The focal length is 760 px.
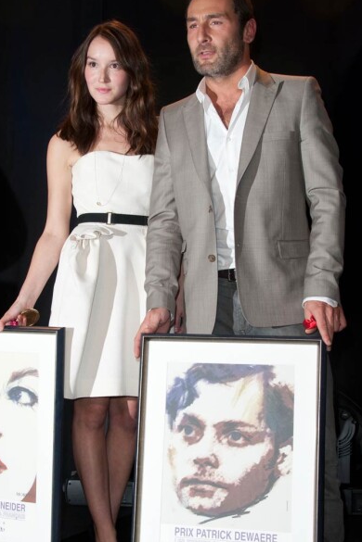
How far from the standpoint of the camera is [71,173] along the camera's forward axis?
259cm

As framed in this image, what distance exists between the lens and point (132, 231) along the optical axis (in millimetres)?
2488

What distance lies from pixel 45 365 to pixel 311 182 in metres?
0.91

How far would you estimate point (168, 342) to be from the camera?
1.97 metres

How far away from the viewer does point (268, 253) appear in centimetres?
210

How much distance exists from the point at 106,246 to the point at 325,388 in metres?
0.90

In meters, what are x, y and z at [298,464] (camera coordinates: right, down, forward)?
(0.29, 0.48, 1.87)

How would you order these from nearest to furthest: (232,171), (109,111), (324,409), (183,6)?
(324,409)
(232,171)
(109,111)
(183,6)

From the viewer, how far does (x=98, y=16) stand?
385cm

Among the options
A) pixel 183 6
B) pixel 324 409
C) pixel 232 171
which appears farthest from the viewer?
pixel 183 6

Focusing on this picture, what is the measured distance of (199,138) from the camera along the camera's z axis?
2.22 meters

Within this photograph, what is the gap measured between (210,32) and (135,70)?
42cm

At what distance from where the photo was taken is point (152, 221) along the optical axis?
7.62 feet

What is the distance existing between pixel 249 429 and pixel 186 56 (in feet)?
8.10

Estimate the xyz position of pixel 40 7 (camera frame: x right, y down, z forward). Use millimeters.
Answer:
(-715, -1336, 3906)

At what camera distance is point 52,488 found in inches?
82.8

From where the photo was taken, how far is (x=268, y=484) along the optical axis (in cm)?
188

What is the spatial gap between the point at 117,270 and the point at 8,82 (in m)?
1.90

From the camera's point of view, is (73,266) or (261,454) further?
(73,266)

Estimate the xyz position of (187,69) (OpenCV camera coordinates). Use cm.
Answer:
(3, -101, 387)

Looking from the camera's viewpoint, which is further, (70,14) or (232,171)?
(70,14)

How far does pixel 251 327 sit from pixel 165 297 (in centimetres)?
26

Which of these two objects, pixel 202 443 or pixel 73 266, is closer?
pixel 202 443
